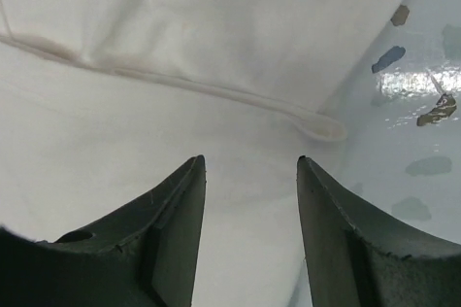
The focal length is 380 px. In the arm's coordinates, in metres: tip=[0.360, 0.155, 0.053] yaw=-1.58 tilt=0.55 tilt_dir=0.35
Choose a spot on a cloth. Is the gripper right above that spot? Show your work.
Cloth: at (134, 27)
Going straight down, the gripper lands at: (269, 125)
Gap right in the picture ≈ -0.066 m
Gap up in the picture ≈ 0.046 m
Picture right, in the arm's axes = (cos(yaw), sin(yaw)) = (cos(-1.58), sin(-1.58)) = (-0.009, -1.000)
Picture up, in the arm's axes = (-sin(yaw), cos(yaw)) = (1.000, -0.009)
Move = gap right × picture right + gap up × picture up = -0.066 × (-0.009, -1.000) + 0.046 × (1.000, -0.009) = (0.047, 0.066) m
Goal = tip + move = (0.360, 0.155) + (0.047, 0.066) = (0.407, 0.221) m
Distance to move = √(0.047² + 0.066²) = 0.081 m
Lined up (within 0.02 m)? 0.081 ≥ 0.02, so no
